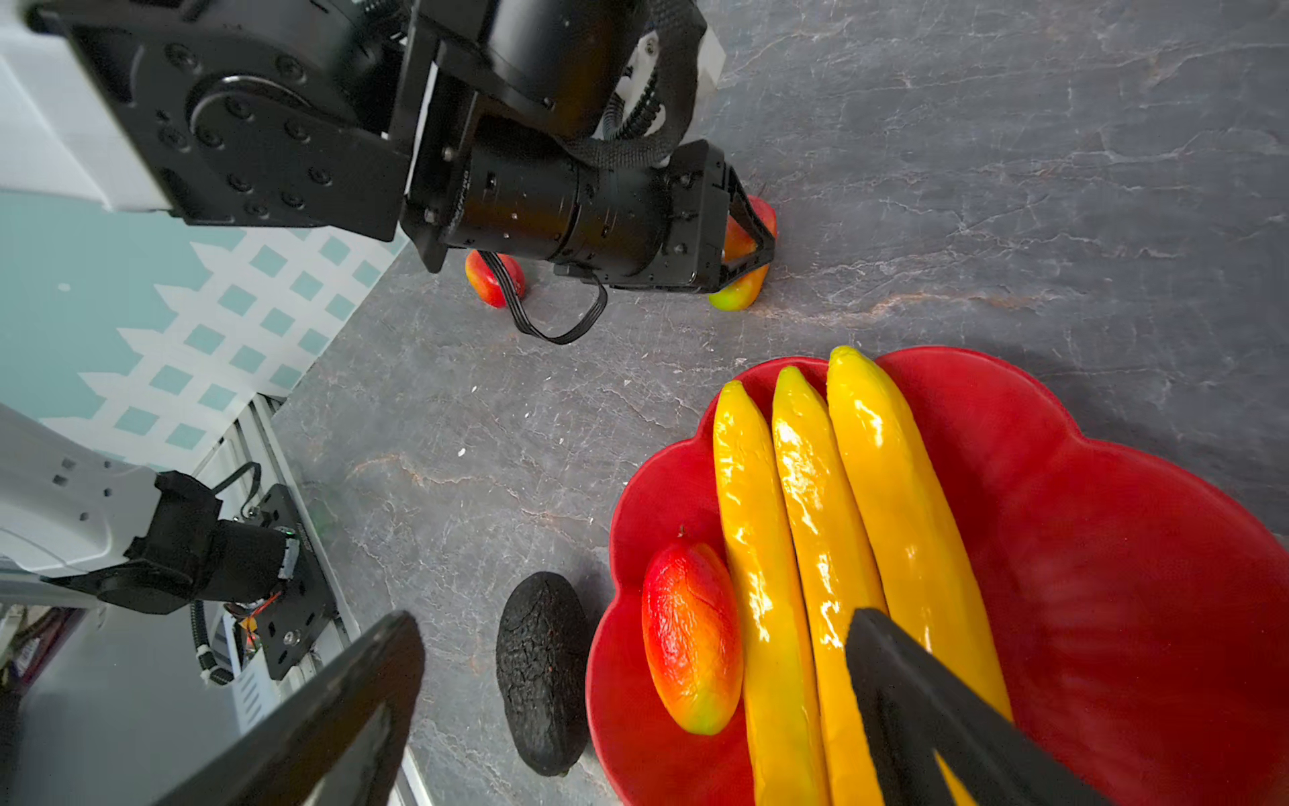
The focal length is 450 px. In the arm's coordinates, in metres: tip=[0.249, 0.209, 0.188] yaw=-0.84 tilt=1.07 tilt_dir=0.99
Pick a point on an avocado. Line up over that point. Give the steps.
Avocado: pixel (544, 670)
Going straight down, the gripper lands at: (764, 662)
Error right in the image ≈ -0.115 m
Error up in the image ≈ -0.001 m
Image right, in the arm's axes = (cos(yaw), sin(yaw)) = (cos(-0.84), sin(-0.84)) = (0.667, -0.745)
Image up, in the arm's axes = (-sin(yaw), cos(yaw)) = (0.745, 0.667)
Move = error right × image right + error up × image up = -0.115 × (0.667, -0.745) + (-0.001) × (0.745, 0.667) = (-0.077, 0.085) m
Goal = tip + move = (0.249, 0.209) + (-0.077, 0.085) = (0.172, 0.294) m
Length of the move = √((-0.077)² + 0.085²) = 0.115 m
Already lined up (within 0.02 m)? 0.115 ≥ 0.02, so no
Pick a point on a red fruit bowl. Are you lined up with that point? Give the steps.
Red fruit bowl: pixel (1130, 558)
Going straight down, the gripper lands at: (764, 662)
Error right in the image ≈ 0.141 m
Error up in the image ≈ 0.029 m
Image right, in the arm's axes = (cos(yaw), sin(yaw)) = (cos(-0.84), sin(-0.84)) = (0.667, -0.745)
Image up, in the arm's axes = (-sin(yaw), cos(yaw)) = (0.745, 0.667)
Move = error right × image right + error up × image up = 0.141 × (0.667, -0.745) + 0.029 × (0.745, 0.667) = (0.116, -0.086) m
Goal = tip + move = (0.249, 0.209) + (0.116, -0.086) = (0.365, 0.123) m
Length of the move = √(0.116² + (-0.086)²) = 0.144 m
Lined up (within 0.02 m)? 0.144 ≥ 0.02, so no
